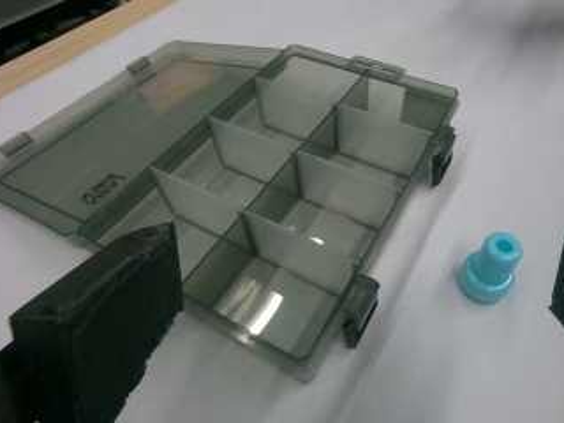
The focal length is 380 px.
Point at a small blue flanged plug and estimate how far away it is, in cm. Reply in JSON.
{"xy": [487, 272], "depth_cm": 18.6}
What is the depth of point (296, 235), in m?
0.18
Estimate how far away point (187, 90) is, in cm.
32.0
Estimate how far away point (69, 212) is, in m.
0.23
